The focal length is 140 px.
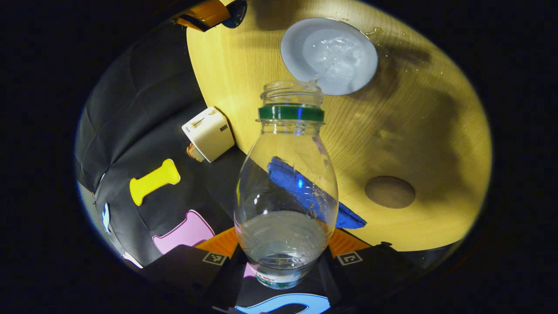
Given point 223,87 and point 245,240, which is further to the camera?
point 223,87

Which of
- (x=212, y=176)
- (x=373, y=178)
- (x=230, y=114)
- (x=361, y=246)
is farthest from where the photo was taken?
(x=212, y=176)

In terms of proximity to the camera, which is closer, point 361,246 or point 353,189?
point 361,246

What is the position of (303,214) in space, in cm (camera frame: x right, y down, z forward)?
(1.3, 3.3, 6.8)

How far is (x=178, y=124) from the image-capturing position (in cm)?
47.7

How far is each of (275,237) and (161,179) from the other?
565 millimetres

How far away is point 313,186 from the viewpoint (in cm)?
6.9

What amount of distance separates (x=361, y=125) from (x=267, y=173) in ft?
0.461

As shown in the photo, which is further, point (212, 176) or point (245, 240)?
point (212, 176)

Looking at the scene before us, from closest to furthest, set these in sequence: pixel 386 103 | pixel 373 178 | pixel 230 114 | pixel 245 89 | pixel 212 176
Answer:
1. pixel 386 103
2. pixel 373 178
3. pixel 245 89
4. pixel 230 114
5. pixel 212 176

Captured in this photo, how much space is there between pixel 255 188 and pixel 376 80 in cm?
14.7

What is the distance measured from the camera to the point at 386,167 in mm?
153

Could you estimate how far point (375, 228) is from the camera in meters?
0.282

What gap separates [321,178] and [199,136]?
414 millimetres

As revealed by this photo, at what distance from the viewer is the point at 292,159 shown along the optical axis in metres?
0.069

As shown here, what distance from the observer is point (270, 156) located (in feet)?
0.231

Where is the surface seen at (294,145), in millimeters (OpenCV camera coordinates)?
(8, -8, 70)

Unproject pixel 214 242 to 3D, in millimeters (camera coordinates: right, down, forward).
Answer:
(-48, 70, 78)

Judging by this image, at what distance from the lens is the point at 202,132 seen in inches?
14.73

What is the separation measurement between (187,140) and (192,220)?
357 millimetres

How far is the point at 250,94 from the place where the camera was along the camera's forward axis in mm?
235

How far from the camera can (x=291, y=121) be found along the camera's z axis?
0.069 m
